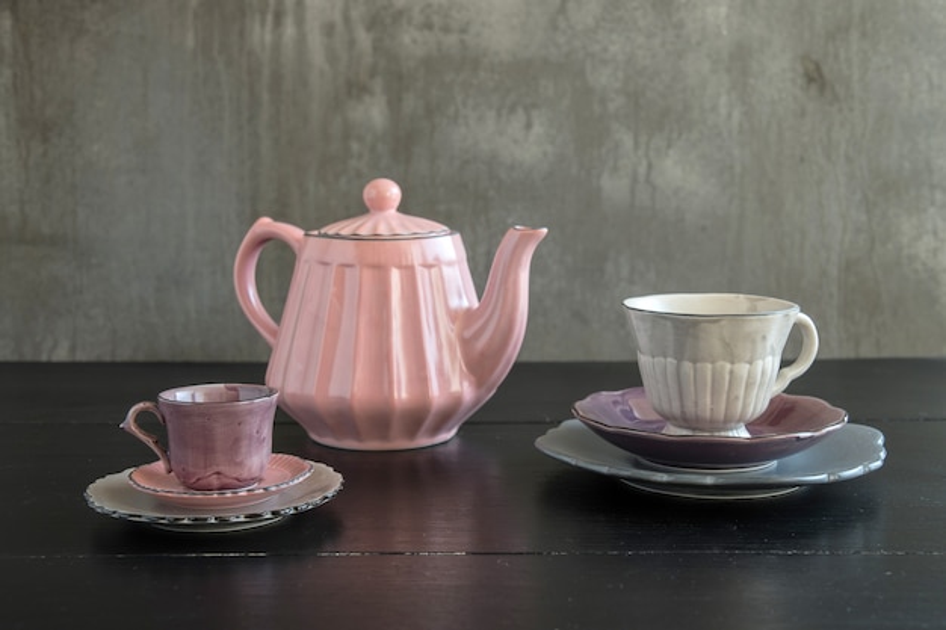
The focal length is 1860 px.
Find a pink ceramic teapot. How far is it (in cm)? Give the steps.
Pixel: (386, 325)
Edge pixels: (247, 316), (525, 325)
Size in the image = √((525 − 247)² + (325 − 316)²) = 278 px
True size ≈ 16.5 cm
Distance = focal length × true size ÷ size in the image = 1860 × 16.5 ÷ 278 = 110.4 cm
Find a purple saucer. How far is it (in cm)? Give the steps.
Pixel: (709, 450)
Edge pixels: (576, 414), (836, 429)
Size in the image = √((836 − 576)² + (429 − 414)²) = 260 px
True size ≈ 13.9 cm
Distance = focal length × true size ÷ size in the image = 1860 × 13.9 ÷ 260 = 99.4 cm
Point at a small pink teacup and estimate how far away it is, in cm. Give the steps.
Pixel: (212, 434)
Edge pixels: (121, 426), (271, 437)
Size in the image = √((271 − 121)² + (437 − 426)²) = 150 px
True size ≈ 7.5 cm
Distance = focal length × true size ÷ size in the image = 1860 × 7.5 ÷ 150 = 93.0 cm
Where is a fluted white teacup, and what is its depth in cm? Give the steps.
Pixel: (715, 357)
Edge pixels: (638, 361), (816, 349)
Size in the image = √((816 − 638)² + (361 − 349)²) = 178 px
True size ≈ 9.6 cm
Distance = focal length × true size ÷ size in the image = 1860 × 9.6 ÷ 178 = 100.3 cm
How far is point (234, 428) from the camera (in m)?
0.931
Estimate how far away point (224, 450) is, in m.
0.928
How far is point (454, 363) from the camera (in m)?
1.100
